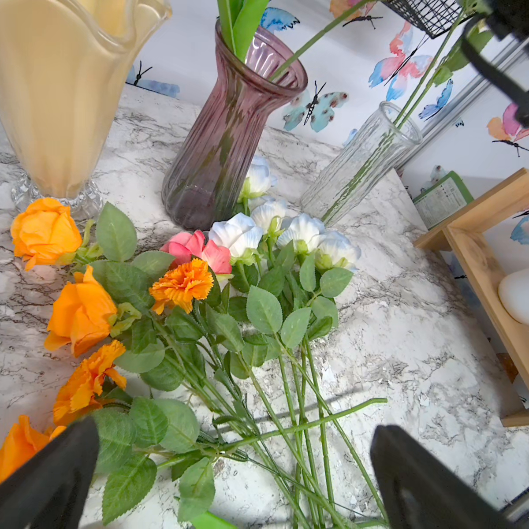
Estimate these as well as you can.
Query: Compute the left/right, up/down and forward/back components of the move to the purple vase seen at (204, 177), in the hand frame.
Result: 1 inch left, 1 inch up and 12 inches forward
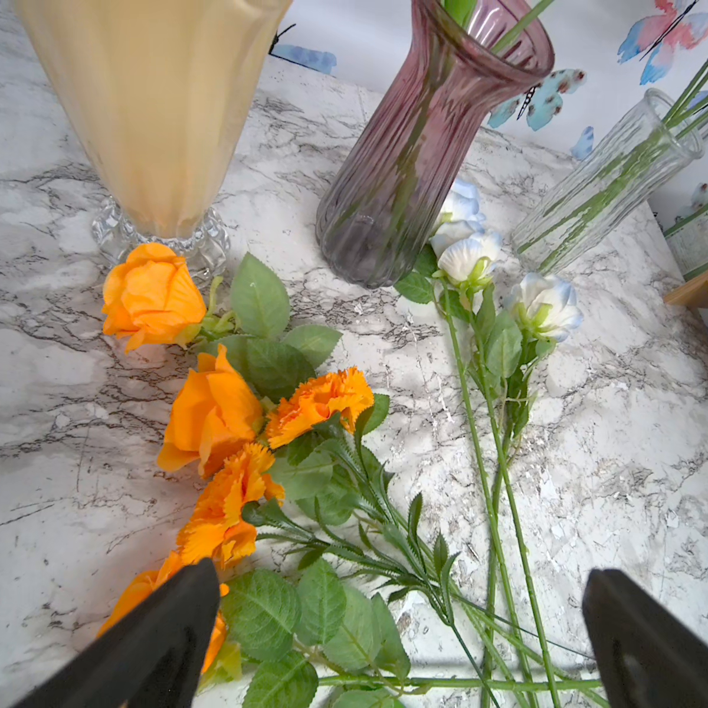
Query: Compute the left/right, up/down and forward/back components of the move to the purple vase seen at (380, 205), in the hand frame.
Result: 1 inch left, 2 inches up and 10 inches forward
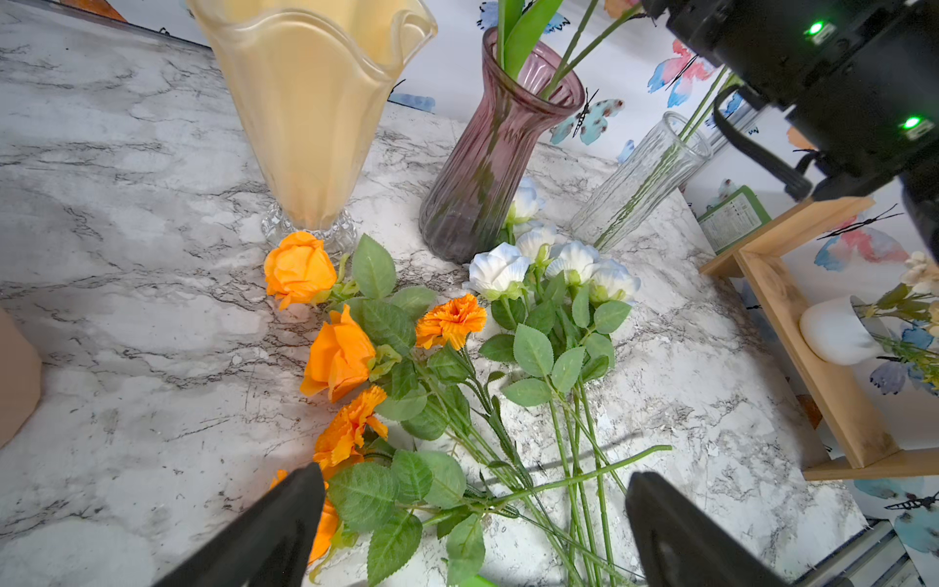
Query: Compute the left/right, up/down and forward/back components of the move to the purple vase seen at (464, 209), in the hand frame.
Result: 0 inches left, 0 inches up and 12 inches forward
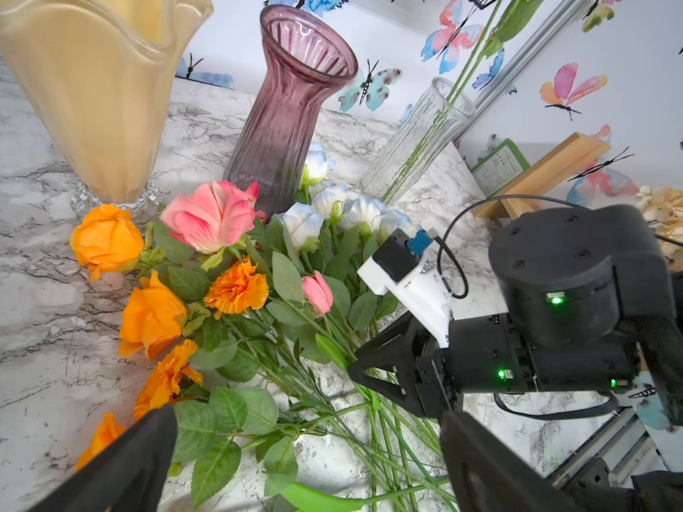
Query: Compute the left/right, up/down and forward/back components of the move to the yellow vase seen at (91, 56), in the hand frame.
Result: 5 inches left, 4 inches up and 5 inches forward
